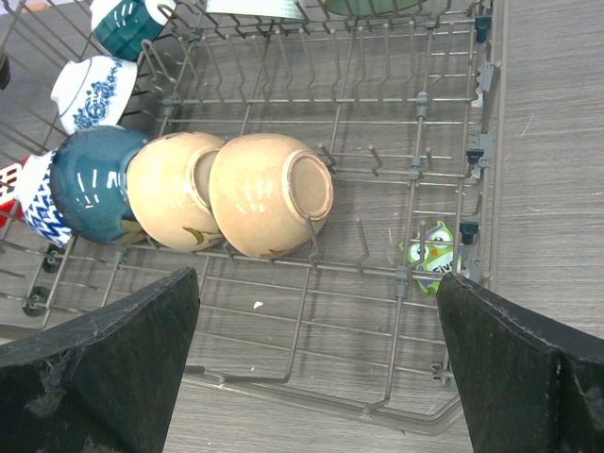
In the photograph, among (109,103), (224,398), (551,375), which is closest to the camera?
(551,375)

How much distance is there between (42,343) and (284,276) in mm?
347

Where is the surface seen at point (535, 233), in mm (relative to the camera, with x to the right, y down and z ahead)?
(221, 7, 371)

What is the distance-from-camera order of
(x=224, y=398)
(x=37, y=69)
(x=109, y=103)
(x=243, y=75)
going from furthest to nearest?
(x=37, y=69)
(x=243, y=75)
(x=109, y=103)
(x=224, y=398)

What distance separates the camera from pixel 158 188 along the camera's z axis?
35.5 centimetres

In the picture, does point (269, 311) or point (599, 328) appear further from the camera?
point (269, 311)

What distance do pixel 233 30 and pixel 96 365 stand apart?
1.805ft

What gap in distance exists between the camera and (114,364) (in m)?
0.092

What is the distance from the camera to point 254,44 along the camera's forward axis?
512 millimetres

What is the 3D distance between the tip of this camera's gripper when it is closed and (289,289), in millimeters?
275

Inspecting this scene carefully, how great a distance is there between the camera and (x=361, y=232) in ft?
1.326

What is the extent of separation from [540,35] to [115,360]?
533mm

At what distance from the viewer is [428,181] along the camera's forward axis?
0.421 metres

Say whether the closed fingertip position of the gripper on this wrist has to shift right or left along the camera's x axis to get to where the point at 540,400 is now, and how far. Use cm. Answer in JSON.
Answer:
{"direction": "right", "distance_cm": 4.1}

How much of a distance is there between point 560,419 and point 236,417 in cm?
36.7

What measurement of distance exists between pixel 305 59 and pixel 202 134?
218 mm

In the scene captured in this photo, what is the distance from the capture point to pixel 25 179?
16.78 inches

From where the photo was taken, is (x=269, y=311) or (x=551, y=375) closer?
(x=551, y=375)

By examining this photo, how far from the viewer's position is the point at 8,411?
6.2cm

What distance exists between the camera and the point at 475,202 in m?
0.398

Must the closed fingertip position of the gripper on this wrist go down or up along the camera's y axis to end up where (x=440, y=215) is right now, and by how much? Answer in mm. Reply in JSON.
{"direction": "up", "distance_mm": 31}

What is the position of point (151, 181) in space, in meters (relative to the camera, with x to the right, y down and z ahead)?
(-0.129, -0.038, 0.358)

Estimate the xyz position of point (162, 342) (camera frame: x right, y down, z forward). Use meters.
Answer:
(-0.040, 0.033, 0.119)

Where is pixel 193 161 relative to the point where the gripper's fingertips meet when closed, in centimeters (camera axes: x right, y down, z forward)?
(-9.6, -7.4, 20.1)

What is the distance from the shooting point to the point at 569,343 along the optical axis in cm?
7.8

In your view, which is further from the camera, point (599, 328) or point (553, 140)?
point (553, 140)

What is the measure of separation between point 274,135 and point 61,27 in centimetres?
58.6
